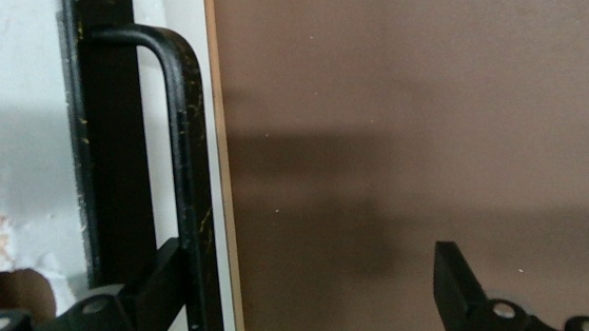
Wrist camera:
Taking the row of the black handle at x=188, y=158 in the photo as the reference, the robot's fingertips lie below it.
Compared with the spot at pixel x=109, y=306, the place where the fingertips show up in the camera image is higher.
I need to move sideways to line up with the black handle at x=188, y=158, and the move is 3.8 centimetres to the left.
